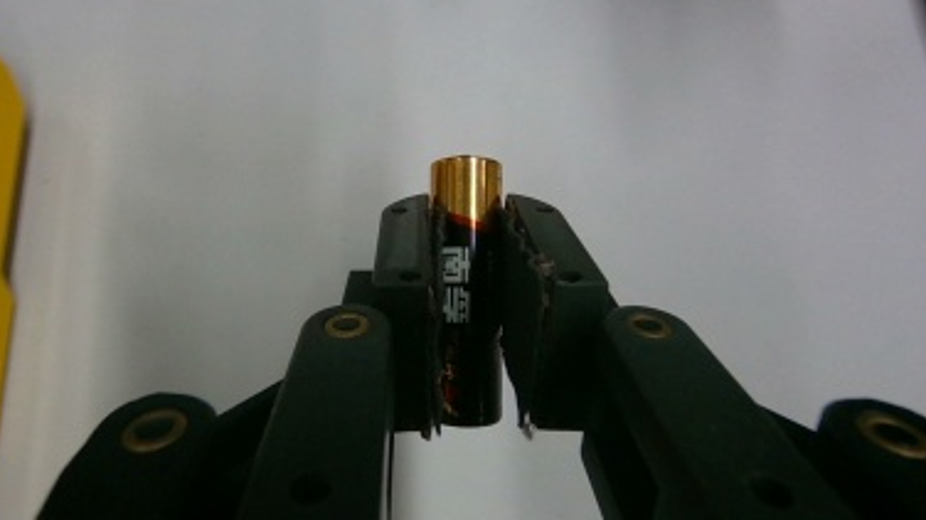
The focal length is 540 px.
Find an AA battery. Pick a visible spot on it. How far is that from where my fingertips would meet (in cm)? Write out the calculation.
Where the fingertips would meet: pixel (461, 260), depth ~ 11.4 cm
AA battery: pixel (464, 176), depth ~ 9.7 cm
Ahead = object depth - fingertip depth = 9.7 - 11.4 = -1.7 cm
Right of the fingertips ~ -0.1 cm
Down from the fingertips ~ -1.6 cm
Total distance = sqrt(ahead**2 + right**2 + down**2) = sqrt((-1.7)**2 + (-0.1)**2 + (-1.6)**2) = 2.3 cm
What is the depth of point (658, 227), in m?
0.184
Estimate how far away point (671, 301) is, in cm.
17.7
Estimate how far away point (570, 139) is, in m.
0.192
